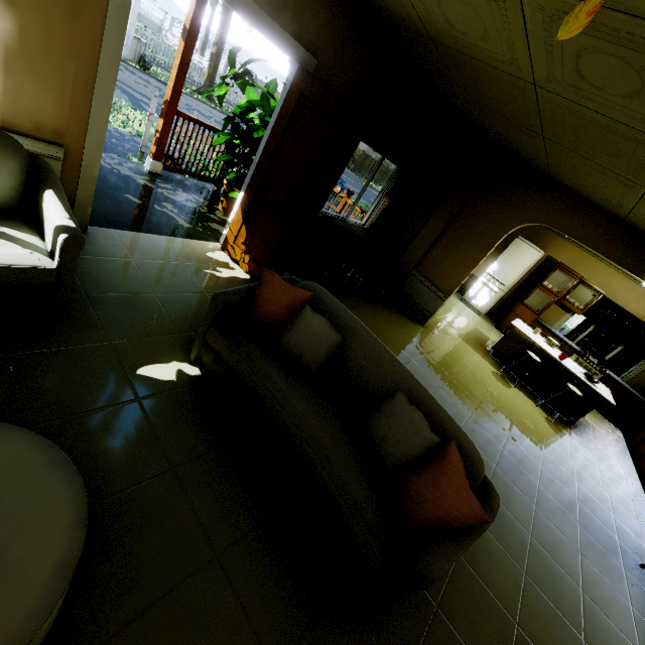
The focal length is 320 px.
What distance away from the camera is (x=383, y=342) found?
4.49 meters

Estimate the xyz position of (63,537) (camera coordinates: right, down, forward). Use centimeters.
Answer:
(-87, 73, 109)

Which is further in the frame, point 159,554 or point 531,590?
point 531,590

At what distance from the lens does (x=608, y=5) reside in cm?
137

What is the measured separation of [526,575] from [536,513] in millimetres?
919

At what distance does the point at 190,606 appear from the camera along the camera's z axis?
1401 millimetres

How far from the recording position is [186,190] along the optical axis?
16.1 feet

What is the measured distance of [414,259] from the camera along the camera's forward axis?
583 centimetres

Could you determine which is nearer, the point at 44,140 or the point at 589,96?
the point at 589,96

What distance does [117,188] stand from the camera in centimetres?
384

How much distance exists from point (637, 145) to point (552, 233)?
7.63m

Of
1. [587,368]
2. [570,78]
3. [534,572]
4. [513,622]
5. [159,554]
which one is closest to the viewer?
[159,554]

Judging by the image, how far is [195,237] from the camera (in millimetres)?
3938

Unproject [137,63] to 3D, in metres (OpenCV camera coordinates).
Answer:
(-8.27, -11.56, 14.42)

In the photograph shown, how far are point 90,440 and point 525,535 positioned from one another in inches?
140

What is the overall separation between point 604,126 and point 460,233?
122 inches

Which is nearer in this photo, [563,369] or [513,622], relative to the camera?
[513,622]

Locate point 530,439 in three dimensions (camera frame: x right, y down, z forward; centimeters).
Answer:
(296, 167, 458)

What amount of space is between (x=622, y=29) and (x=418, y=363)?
12.0ft

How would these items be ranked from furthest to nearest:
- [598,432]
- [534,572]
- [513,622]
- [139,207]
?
[598,432]
[139,207]
[534,572]
[513,622]

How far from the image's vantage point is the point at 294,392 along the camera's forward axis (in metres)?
2.04

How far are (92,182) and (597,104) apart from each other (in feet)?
12.3

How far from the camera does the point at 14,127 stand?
220 centimetres
